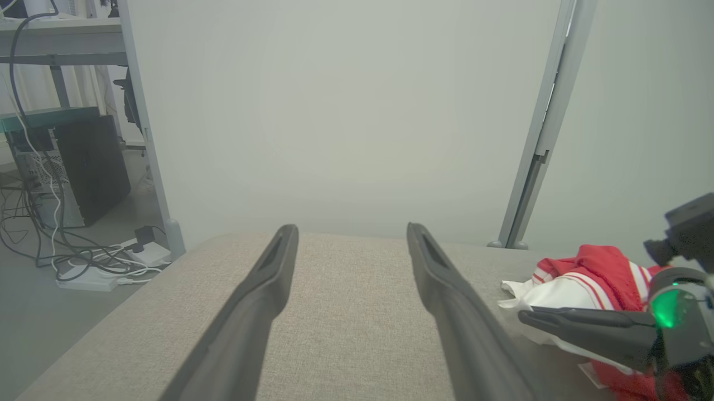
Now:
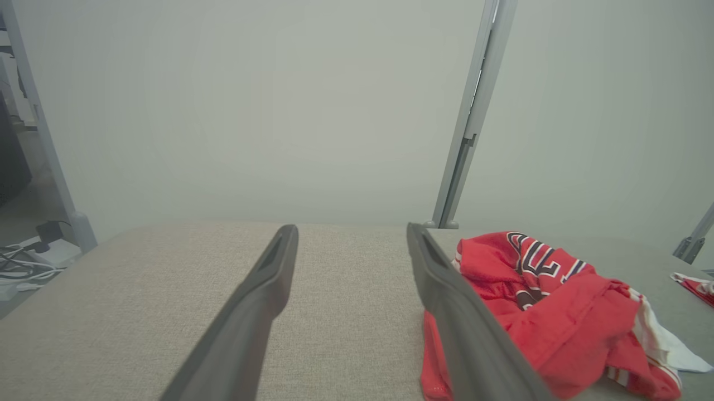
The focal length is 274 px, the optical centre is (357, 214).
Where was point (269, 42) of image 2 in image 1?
[342, 68]
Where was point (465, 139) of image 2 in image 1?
[536, 155]
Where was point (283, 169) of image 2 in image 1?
[349, 185]
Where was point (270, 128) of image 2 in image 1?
[338, 147]
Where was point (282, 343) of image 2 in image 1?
[358, 347]
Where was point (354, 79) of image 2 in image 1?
[420, 99]
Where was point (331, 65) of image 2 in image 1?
[398, 87]
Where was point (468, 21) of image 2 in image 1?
[539, 37]
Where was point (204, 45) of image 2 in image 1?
[286, 74]
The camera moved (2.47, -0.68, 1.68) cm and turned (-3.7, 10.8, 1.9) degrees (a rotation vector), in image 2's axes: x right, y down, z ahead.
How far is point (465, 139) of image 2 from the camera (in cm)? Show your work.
Match in image 1: (536, 155)
Lens distortion: small
Without the rotation = (536, 155) rotated by (3.7, -10.8, -1.9) degrees = (470, 138)
Disparity in x = 470 - 465 = 5 px, too small to triangulate
Depth: about 72.9 cm
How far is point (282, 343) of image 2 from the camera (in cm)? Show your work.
Match in image 1: (358, 347)
Lens distortion: small
Without the rotation = (358, 347) rotated by (3.7, -10.8, -1.9) degrees = (311, 328)
Disparity in x = 311 - 282 = 29 px
Pixels from centre = 311 - 357 = -46 px
Depth = (focal length * move right - pixels from centre * move ahead) / disparity = (274 * 2.47 - (-46) * 1.68) / 29 = (676.78 - (-77.28)) / 29 = 754.06 / 29 = 26.0 cm
